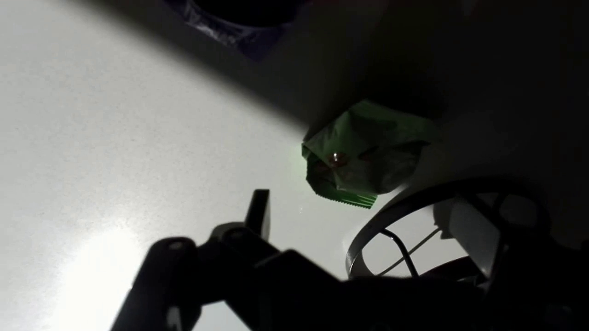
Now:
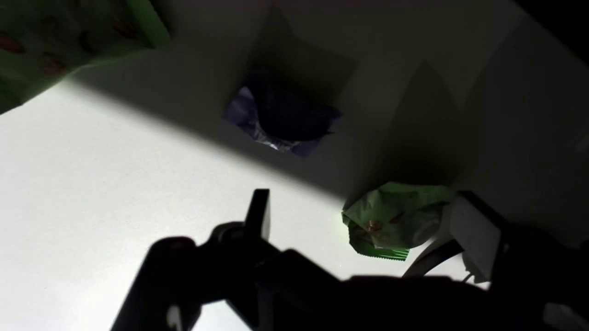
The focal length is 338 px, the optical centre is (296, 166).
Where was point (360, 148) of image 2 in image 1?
[332, 59]
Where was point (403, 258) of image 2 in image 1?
[368, 206]
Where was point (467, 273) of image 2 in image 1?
[435, 227]
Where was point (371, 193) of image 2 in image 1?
[339, 118]
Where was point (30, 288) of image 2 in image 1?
out of view
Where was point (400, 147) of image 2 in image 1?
[382, 64]
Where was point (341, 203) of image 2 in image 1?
[302, 131]
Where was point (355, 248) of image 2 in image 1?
[314, 187]
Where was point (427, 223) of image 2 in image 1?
[401, 165]
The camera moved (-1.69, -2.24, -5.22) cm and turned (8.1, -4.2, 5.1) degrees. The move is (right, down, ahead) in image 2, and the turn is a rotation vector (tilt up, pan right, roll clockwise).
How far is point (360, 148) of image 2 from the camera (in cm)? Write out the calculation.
In image 1: (332, 59)
Lens distortion: small
Without the rotation = (332, 59) rotated by (-8.1, 4.2, -5.1) degrees = (348, 105)
Disparity in y = 105 − 148 = -43 px
Pixels from centre = 105 − 166 = -61 px
Depth = (focal length × move down − pixels from centre × move ahead) / disparity = (338 × (-2.24) − (-61) × (-5.22)) / (-43) = (-757.12 − 318.42) / (-43) = -1075.54 / (-43) = 25.0 cm
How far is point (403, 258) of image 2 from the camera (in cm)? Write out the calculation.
In image 1: (368, 206)
Lens distortion: small
Without the rotation = (368, 206) rotated by (-8.1, 4.2, -5.1) degrees = (402, 249)
Disparity in y = 249 − 258 = -9 px, too small to triangulate
Estimated depth ≈ 31.0 cm
